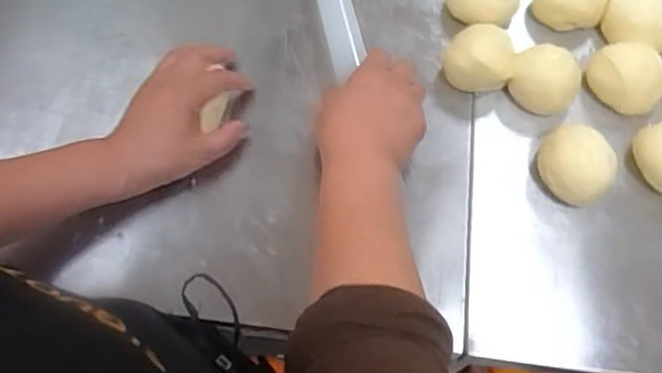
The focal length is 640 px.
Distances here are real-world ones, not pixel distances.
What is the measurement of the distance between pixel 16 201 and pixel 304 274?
0.22 metres

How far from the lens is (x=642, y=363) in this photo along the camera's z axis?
49.0 centimetres

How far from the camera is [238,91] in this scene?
567mm

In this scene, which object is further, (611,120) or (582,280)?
(611,120)

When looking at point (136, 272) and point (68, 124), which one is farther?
point (68, 124)

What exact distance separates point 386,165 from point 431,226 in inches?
4.53

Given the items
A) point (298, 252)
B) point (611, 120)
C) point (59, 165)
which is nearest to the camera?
point (59, 165)

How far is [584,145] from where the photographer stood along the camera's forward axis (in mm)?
509

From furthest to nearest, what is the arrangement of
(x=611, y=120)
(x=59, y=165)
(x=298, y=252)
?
(x=611, y=120), (x=298, y=252), (x=59, y=165)

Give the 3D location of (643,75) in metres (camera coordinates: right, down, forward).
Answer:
(0.275, -0.098, 0.554)

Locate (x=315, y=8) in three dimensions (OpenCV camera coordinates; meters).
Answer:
(-0.015, -0.173, 0.608)

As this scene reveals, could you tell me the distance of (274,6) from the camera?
61.4 cm

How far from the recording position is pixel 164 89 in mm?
511

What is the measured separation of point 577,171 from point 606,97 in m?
0.11

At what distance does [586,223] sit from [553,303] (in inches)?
3.01

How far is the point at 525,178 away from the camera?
550 millimetres

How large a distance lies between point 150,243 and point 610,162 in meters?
0.38

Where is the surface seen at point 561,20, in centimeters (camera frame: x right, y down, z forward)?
(22.0, -15.9, 60.0)

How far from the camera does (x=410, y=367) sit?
0.33 meters

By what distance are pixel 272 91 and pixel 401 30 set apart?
5.54 inches

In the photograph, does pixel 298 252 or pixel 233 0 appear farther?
pixel 233 0

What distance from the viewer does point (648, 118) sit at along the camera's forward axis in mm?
569

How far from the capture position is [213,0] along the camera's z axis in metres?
0.62
